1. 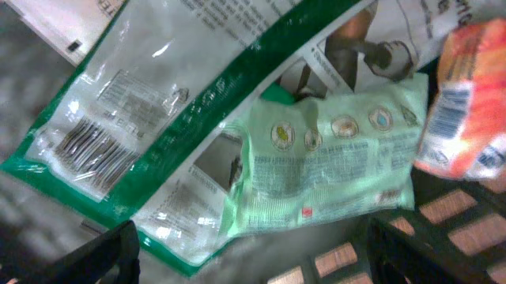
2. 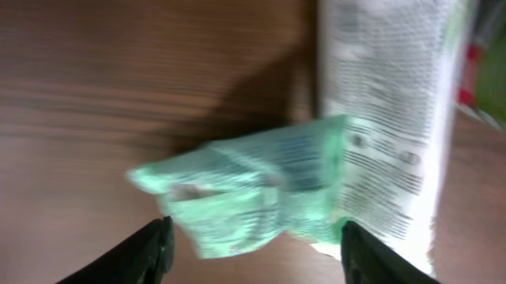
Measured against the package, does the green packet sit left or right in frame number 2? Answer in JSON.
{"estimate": "left"}
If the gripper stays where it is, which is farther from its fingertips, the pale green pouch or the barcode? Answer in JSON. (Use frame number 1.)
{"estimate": "barcode"}
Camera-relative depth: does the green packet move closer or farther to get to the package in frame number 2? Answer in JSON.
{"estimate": "closer"}
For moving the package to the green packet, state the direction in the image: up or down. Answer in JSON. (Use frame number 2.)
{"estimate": "down"}
